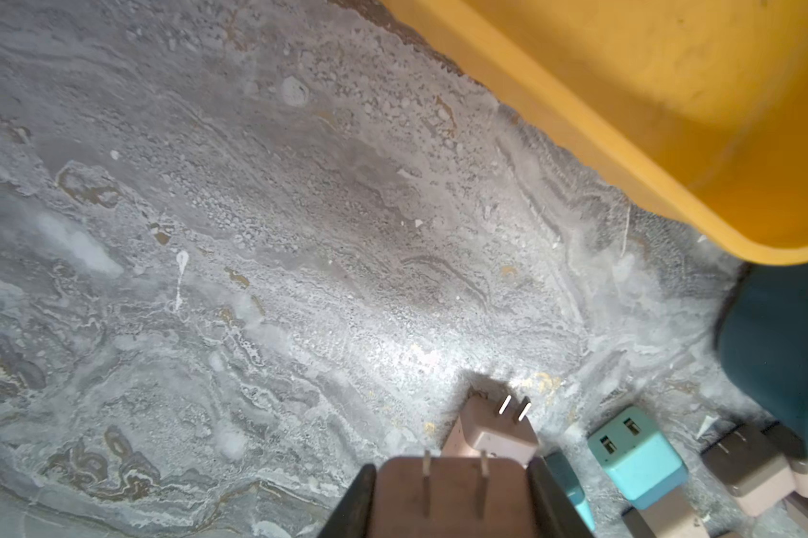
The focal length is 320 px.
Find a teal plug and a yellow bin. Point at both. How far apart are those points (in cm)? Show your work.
Teal plug: at (637, 457), depth ≈ 18.8 cm
Yellow bin: at (743, 108), depth ≈ 15.4 cm
Offset in the image plane ≈ 17.6 cm
Depth offset = 18.8 − 15.4 = 3.4 cm
Straight-line distance = √(offset in the image plane² + depth offset²) = √(17.6² + 3.4²) = 17.9 cm
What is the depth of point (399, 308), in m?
0.17
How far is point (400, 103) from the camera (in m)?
0.14
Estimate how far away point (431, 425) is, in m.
0.19
